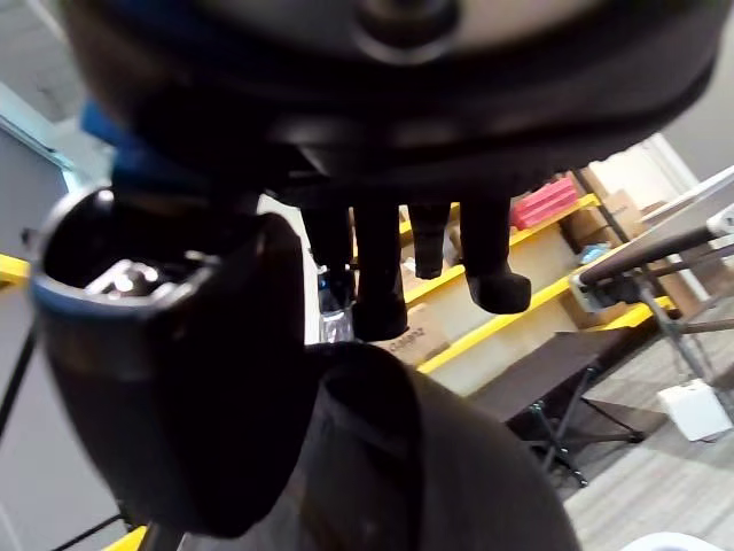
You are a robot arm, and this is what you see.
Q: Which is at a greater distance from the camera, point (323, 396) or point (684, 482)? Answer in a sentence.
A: From the camera's viewpoint, the farther of point (323, 396) and point (684, 482) is point (684, 482).
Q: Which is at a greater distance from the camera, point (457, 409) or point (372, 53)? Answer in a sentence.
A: From the camera's viewpoint, the farther of point (457, 409) and point (372, 53) is point (457, 409).
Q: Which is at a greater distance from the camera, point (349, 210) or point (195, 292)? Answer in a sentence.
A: From the camera's viewpoint, the farther of point (349, 210) and point (195, 292) is point (349, 210).
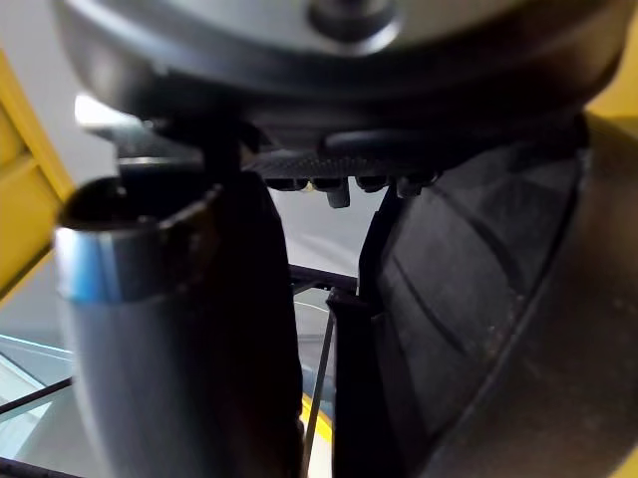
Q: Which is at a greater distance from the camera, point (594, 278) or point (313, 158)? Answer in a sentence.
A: From the camera's viewpoint, the farther of point (594, 278) and point (313, 158) is point (313, 158).
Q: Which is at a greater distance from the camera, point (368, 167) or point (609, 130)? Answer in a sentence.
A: From the camera's viewpoint, the farther of point (368, 167) and point (609, 130) is point (368, 167).
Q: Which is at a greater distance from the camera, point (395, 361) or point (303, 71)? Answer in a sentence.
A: From the camera's viewpoint, the farther of point (395, 361) and point (303, 71) is point (395, 361).
